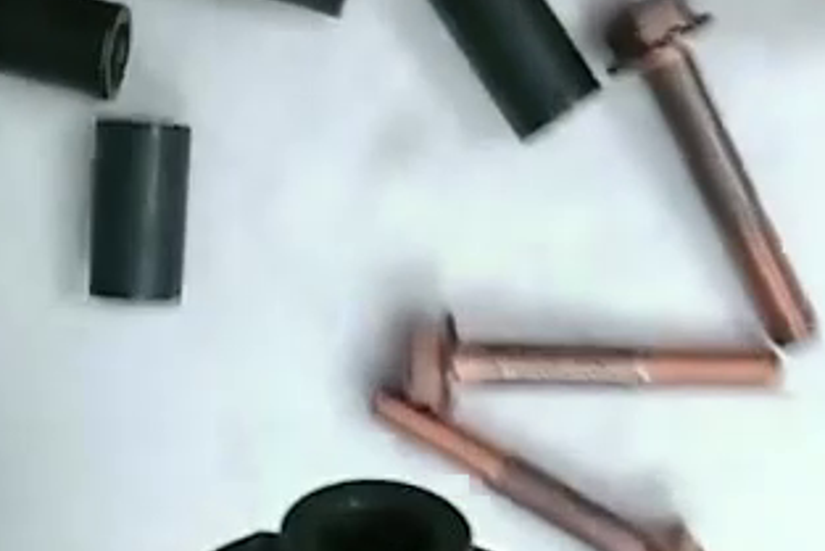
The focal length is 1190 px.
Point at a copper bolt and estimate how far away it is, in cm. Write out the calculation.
Pixel: (652, 30)
Edge pixels: (645, 0), (762, 324)
Size in pixels = sqrt((762 - 645)**2 + (324 - 0)**2) = 344 px
True size ~ 6.6 cm
Depth = focal length * true size / size in pixels = 1190 * 6.6 / 344 = 22.8 cm
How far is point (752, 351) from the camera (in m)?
0.23
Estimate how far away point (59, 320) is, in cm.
23.4
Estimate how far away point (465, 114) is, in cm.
22.6
